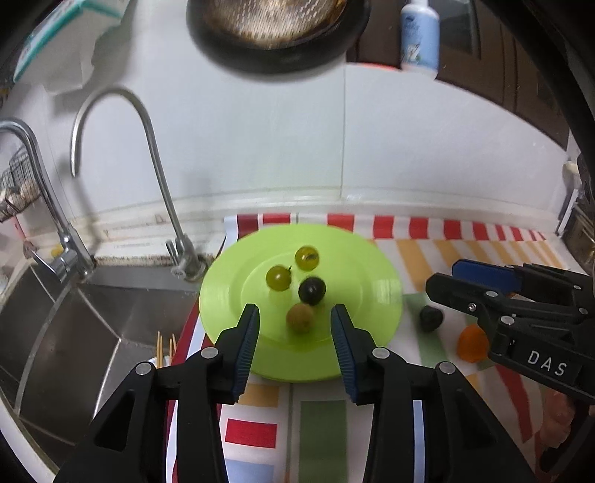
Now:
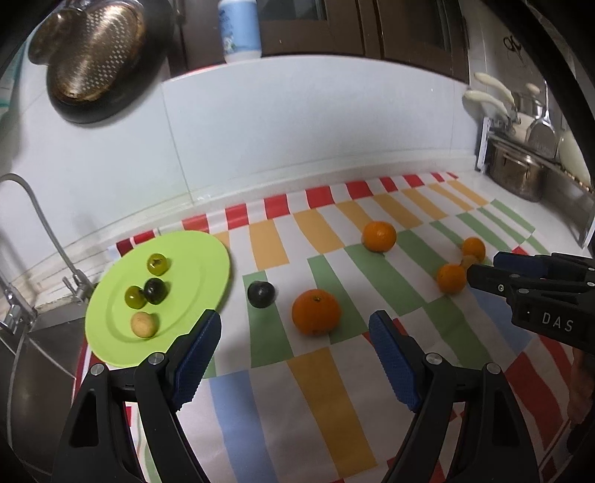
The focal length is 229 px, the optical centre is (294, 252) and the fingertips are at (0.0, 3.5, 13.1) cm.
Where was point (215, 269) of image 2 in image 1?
[380, 281]
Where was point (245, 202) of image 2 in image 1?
[393, 215]
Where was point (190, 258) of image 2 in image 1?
[346, 260]
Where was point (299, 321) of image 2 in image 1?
[468, 350]
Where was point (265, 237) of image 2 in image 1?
[414, 258]
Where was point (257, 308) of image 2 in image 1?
[423, 331]
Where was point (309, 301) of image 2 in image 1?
[481, 334]
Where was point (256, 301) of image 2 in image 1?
[429, 325]
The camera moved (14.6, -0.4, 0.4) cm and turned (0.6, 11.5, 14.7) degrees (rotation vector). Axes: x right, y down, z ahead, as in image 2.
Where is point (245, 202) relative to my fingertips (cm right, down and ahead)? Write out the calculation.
Same point in image 1: (393, 215)
Lens distortion: too large to triangulate
Depth: about 35.6 cm
Right of the camera: about -8.0 cm
Down from the camera: about -8.1 cm
Offset = (right, down, depth) - fingertips = (-8.0, -8.1, 35.6) - (0.0, 3.5, 13.1) = (-8.0, -11.6, 22.5) cm
Between the fingers? no
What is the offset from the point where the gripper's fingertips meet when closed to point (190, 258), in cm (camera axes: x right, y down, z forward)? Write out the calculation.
Same point in image 1: (346, 260)
Lens distortion: too large to triangulate
Depth: about 28.5 cm
Right of the camera: about -14.1 cm
Down from the camera: about 0.7 cm
Offset = (right, down, depth) - fingertips = (-14.1, 0.7, 28.5) - (0.0, 3.5, 13.1) = (-14.1, -2.8, 15.4) cm
Between the fingers? no
